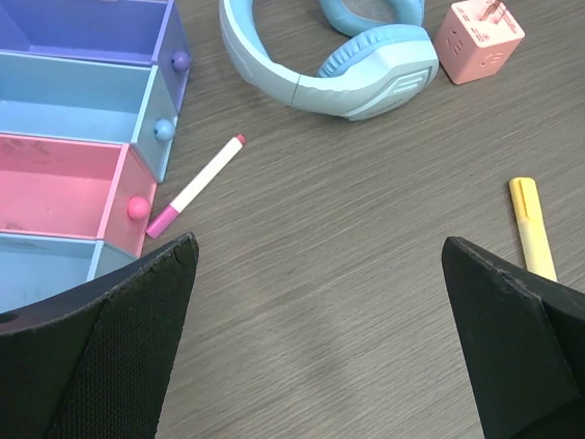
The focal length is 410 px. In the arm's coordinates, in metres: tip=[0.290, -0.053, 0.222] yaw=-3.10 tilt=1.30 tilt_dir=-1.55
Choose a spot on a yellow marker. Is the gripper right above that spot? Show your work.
Yellow marker: at (522, 187)
Going straight down, the gripper lands at: (311, 317)
Gap right in the picture ≈ 0.198 m
Gap up in the picture ≈ 0.116 m
Picture right, in the arm's axes = (cos(yaw), sin(yaw)) = (cos(-3.10), sin(-3.10)) = (-0.999, -0.042)
Picture up, in the arm's axes = (-sin(yaw), cos(yaw)) = (0.042, -0.999)
Move = gap right * picture right + gap up * picture up = 0.198 * (-0.999, -0.042) + 0.116 * (0.042, -0.999) = (-0.193, -0.124) m
Goal = tip + move = (0.290, -0.053) + (-0.193, -0.124) = (0.097, -0.177) m
Distance to move = sqrt((-0.193)^2 + (-0.124)^2) = 0.229 m
Lined up (within 0.02 m)? 0.229 >= 0.02, so no
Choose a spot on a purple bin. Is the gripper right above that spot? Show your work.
Purple bin: at (130, 31)
Going straight down, the gripper lands at: (311, 317)
Gap right in the picture ≈ -0.181 m
Gap up in the picture ≈ 0.262 m
Picture right, in the arm's axes = (cos(yaw), sin(yaw)) = (cos(-3.10), sin(-3.10)) = (-0.999, -0.042)
Picture up, in the arm's axes = (-sin(yaw), cos(yaw)) = (0.042, -0.999)
Move = gap right * picture right + gap up * picture up = -0.181 * (-0.999, -0.042) + 0.262 * (0.042, -0.999) = (0.192, -0.254) m
Goal = tip + move = (0.290, -0.053) + (0.192, -0.254) = (0.482, -0.307) m
Distance to move = sqrt(0.192^2 + (-0.254)^2) = 0.318 m
Lined up (within 0.02 m)? 0.318 >= 0.02, so no
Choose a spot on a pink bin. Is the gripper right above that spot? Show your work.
Pink bin: at (63, 187)
Going straight down, the gripper lands at: (311, 317)
Gap right in the picture ≈ -0.221 m
Gap up in the picture ≈ 0.107 m
Picture right, in the arm's axes = (cos(yaw), sin(yaw)) = (cos(-3.10), sin(-3.10)) = (-0.999, -0.042)
Picture up, in the arm's axes = (-sin(yaw), cos(yaw)) = (0.042, -0.999)
Move = gap right * picture right + gap up * picture up = -0.221 * (-0.999, -0.042) + 0.107 * (0.042, -0.999) = (0.225, -0.098) m
Goal = tip + move = (0.290, -0.053) + (0.225, -0.098) = (0.515, -0.151) m
Distance to move = sqrt(0.225^2 + (-0.098)^2) = 0.245 m
Lined up (within 0.02 m)? 0.245 >= 0.02, so no
